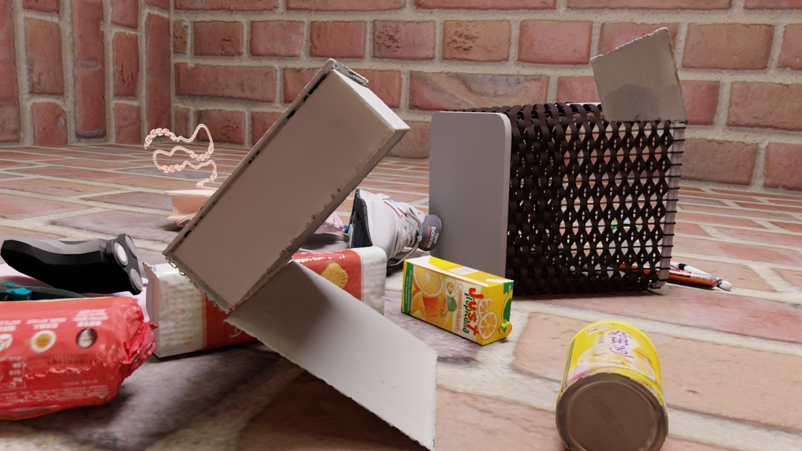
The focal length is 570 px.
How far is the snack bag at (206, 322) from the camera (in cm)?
53.6
